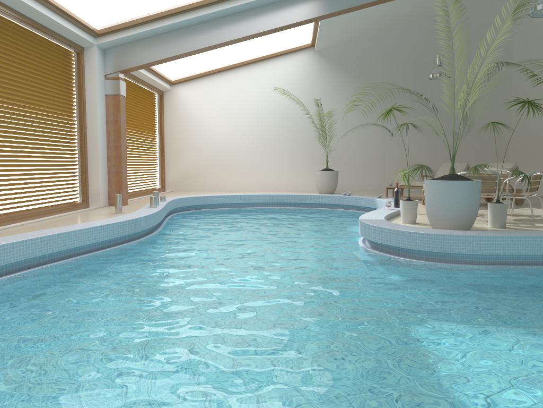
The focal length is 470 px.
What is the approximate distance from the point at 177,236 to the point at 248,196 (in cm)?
470

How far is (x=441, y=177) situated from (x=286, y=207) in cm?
621

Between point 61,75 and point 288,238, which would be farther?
point 61,75

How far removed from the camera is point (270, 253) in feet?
19.0

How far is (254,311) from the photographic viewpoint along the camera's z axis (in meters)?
3.53

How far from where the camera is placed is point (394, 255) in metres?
5.68

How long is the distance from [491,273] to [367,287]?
4.83ft

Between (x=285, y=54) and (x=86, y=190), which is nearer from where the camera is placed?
(x=86, y=190)

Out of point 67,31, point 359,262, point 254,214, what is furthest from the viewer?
point 254,214

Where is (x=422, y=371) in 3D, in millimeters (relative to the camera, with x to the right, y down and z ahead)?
(806, 888, 2505)

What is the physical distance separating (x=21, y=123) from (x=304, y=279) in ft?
17.4

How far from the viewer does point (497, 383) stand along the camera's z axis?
236 centimetres

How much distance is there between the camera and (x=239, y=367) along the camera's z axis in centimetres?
255

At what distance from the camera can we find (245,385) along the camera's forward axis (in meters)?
2.34

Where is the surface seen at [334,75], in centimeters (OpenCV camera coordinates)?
(186, -377, 1384)

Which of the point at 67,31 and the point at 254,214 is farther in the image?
the point at 254,214

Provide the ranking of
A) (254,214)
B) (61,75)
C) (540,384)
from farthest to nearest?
(254,214), (61,75), (540,384)

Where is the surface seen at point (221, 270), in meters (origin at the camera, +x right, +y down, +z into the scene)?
(-0.51, 0.69, 4.86)

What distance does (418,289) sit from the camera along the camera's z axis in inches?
163

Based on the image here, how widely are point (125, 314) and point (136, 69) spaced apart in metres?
7.09

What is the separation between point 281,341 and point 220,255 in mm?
2859

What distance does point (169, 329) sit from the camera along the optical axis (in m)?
3.14

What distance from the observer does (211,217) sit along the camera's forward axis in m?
9.78
